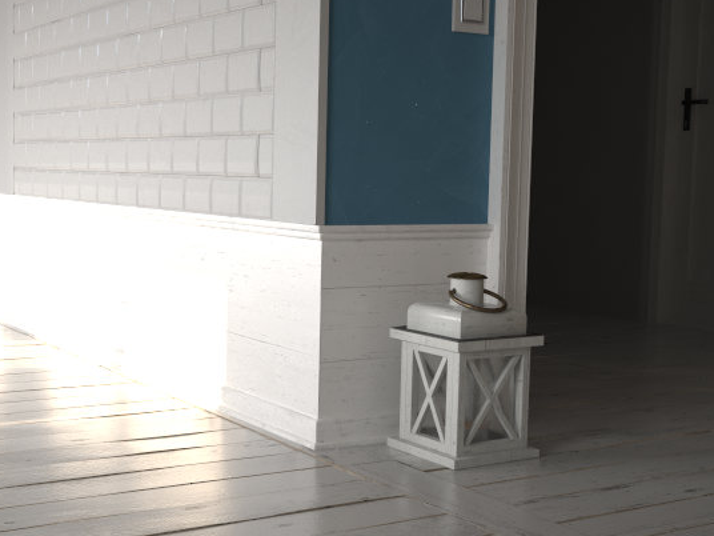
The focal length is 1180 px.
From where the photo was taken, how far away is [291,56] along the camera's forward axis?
3.15 m

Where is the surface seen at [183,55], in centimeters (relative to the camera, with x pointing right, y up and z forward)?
(-55, 67, 372)

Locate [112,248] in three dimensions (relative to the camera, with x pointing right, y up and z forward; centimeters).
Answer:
(-90, 7, 432)

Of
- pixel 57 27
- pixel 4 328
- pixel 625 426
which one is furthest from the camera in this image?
pixel 4 328

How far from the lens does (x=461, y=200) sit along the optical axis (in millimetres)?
3341

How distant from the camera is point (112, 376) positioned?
410cm

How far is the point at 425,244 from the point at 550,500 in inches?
34.1

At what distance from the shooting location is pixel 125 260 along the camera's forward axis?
4.22 m

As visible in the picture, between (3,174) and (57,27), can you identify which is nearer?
(57,27)

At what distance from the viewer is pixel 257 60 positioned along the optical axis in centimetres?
331

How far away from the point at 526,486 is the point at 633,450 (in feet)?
1.74

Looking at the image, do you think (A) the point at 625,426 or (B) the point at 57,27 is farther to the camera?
(B) the point at 57,27

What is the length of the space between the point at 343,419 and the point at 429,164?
0.74m

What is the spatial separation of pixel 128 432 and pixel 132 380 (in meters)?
0.80

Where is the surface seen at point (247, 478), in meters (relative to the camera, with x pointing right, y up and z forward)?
(-0.26, -0.50, 2.82)

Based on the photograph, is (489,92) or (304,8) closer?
(304,8)

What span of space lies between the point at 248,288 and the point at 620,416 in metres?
1.22

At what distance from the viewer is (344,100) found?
3.10 meters

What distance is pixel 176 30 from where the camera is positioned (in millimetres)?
3751

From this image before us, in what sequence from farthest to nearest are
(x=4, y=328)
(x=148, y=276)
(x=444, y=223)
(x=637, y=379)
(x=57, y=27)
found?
1. (x=4, y=328)
2. (x=57, y=27)
3. (x=637, y=379)
4. (x=148, y=276)
5. (x=444, y=223)

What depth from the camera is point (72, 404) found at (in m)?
3.61

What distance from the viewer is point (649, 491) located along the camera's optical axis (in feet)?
9.20

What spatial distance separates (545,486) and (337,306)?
72cm
